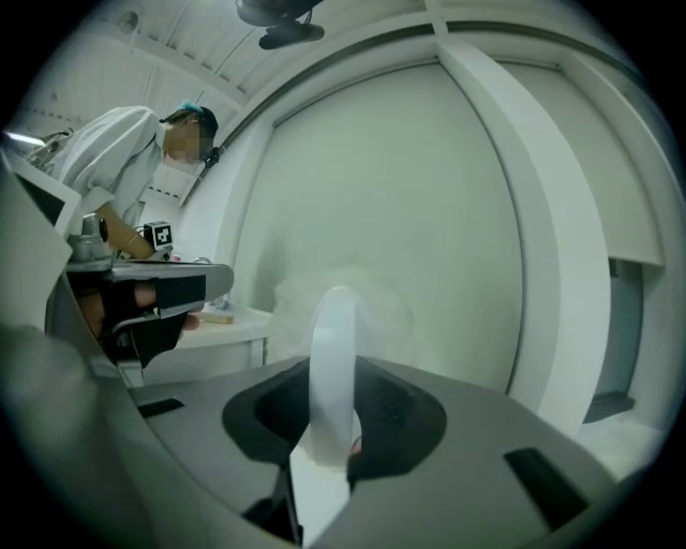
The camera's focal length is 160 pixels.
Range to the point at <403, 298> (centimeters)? 52.0cm
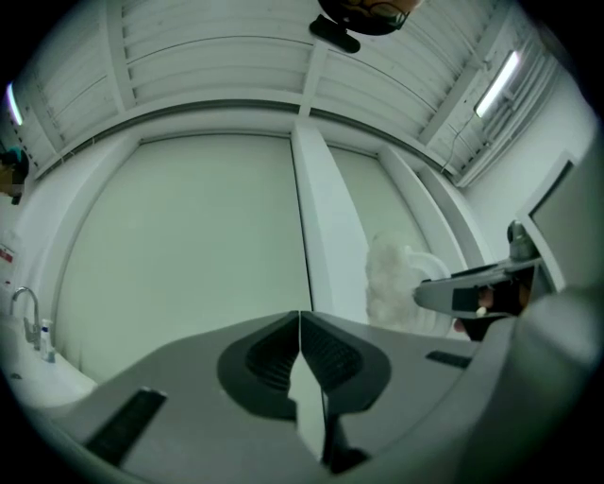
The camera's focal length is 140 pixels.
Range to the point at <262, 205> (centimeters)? 76.2cm
